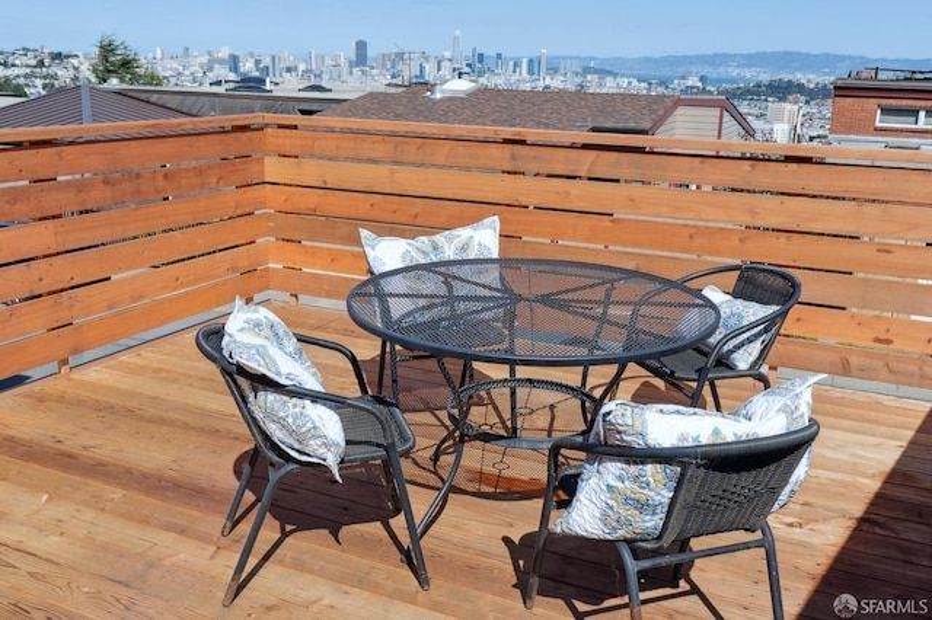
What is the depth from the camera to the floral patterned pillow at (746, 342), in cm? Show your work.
Edge pixels: (702, 288), (777, 310)
Physical span across the view ≈ 29.8 cm
Span in pixels = √((777 − 702)² + (310 − 288)²) = 78 px
Focal length ≈ 900 px
Depth = focal length × physical span / span in pixels = 900 × 29.8 / 78 = 343.8 cm
